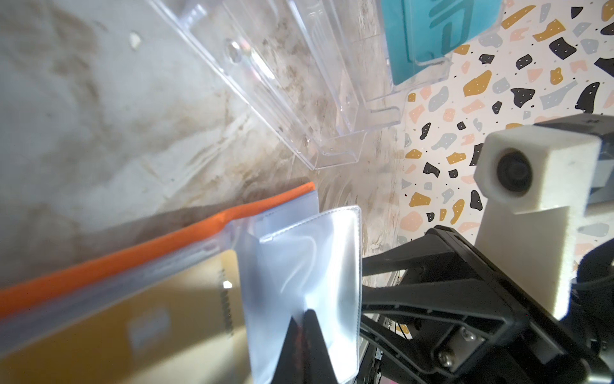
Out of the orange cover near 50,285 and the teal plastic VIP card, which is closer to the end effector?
The orange cover.

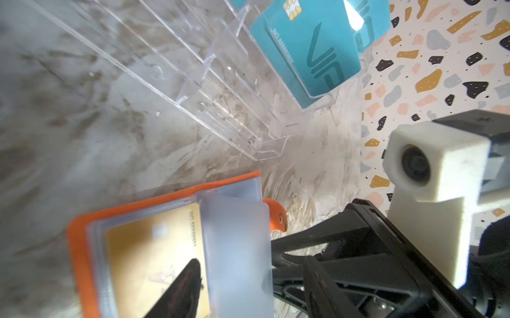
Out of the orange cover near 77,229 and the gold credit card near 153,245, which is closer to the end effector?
The gold credit card.

